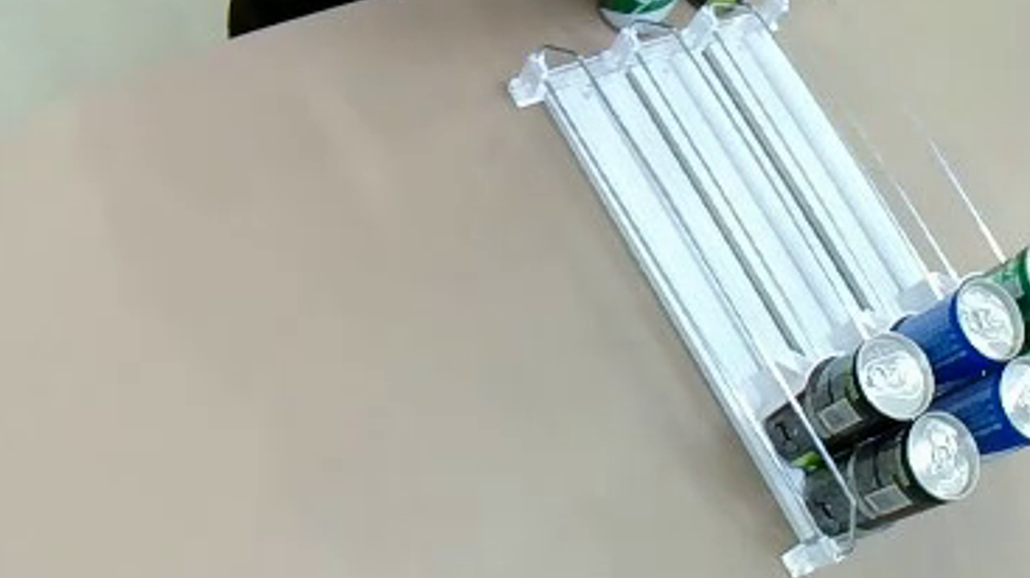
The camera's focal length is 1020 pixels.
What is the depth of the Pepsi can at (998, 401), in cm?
60.4
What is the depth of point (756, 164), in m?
0.72
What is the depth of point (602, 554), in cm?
59.2
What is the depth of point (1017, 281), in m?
0.62
